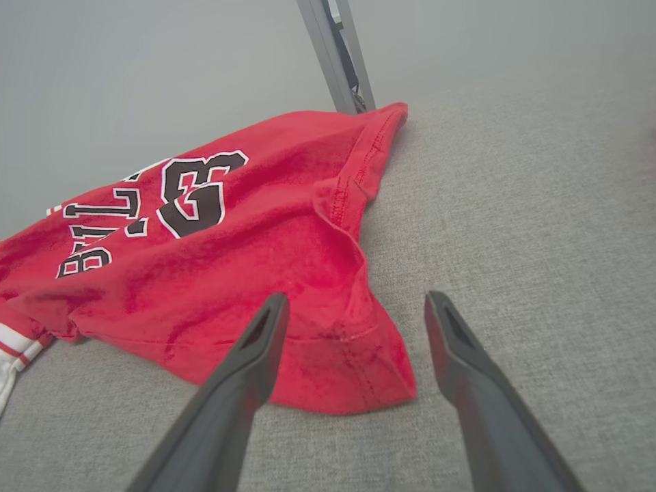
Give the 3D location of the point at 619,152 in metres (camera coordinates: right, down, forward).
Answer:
(0.157, -0.051, 0.170)

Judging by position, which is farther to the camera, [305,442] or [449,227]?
[449,227]

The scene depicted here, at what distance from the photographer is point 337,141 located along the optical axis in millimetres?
231

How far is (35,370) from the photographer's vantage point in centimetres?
21.7

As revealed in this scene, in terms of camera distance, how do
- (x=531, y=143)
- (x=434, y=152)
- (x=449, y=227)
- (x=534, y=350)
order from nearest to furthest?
(x=534, y=350) → (x=449, y=227) → (x=531, y=143) → (x=434, y=152)

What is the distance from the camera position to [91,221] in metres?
0.28

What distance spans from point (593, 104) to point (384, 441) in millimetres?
247

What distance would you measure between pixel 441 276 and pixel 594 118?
0.16 meters

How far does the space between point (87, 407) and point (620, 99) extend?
365 mm

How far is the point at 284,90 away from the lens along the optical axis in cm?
59.9

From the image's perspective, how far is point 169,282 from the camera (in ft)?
0.59

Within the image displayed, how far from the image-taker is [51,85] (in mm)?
600

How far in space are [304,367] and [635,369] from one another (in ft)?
0.37

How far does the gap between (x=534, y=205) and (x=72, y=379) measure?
26.8cm

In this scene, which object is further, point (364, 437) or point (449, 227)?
point (449, 227)

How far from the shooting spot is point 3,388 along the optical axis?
208mm

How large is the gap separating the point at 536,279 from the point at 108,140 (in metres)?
0.77

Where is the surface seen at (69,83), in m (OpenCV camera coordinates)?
(-0.445, -0.281, 0.598)

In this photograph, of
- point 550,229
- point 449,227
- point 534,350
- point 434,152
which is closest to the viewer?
point 534,350

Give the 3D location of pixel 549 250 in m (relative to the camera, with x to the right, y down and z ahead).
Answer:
(0.097, 0.002, 0.142)

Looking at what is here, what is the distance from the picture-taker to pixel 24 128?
655mm

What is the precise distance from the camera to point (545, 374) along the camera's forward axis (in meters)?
0.11
